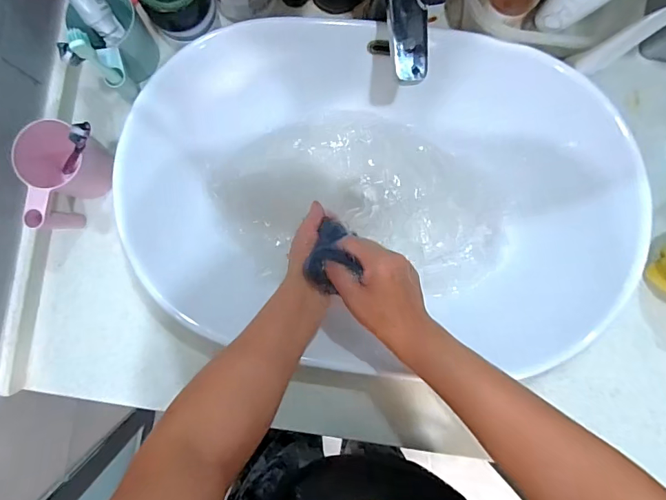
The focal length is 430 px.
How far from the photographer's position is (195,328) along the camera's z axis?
1.648ft

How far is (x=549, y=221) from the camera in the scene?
1.837 feet

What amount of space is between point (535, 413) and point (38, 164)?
1.845ft

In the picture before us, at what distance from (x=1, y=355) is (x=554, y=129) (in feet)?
2.305

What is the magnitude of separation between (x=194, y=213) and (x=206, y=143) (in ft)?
0.294

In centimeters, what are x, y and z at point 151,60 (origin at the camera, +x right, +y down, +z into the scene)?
(-22.7, -23.6, 49.6)

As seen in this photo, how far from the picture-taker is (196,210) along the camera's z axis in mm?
518

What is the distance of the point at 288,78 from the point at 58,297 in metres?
0.402

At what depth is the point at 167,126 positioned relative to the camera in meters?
0.484

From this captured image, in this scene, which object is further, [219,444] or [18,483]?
[18,483]

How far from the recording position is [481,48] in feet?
1.743

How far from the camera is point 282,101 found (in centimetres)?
54.7

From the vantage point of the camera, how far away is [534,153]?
1.819 ft

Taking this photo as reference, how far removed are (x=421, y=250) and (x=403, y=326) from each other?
0.669 ft

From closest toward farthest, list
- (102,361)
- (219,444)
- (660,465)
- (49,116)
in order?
(219,444) < (49,116) < (102,361) < (660,465)

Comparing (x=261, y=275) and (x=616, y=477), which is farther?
(x=261, y=275)

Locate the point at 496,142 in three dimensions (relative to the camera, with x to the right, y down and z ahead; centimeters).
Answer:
(20.1, -13.7, 56.7)

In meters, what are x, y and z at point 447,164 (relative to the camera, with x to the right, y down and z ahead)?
(0.147, -0.115, 0.588)

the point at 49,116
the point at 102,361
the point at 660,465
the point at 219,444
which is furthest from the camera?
the point at 660,465

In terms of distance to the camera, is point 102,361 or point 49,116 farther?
point 102,361

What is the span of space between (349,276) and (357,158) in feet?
0.713

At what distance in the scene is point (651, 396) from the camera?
1.857 ft

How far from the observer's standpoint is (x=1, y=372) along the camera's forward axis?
468mm
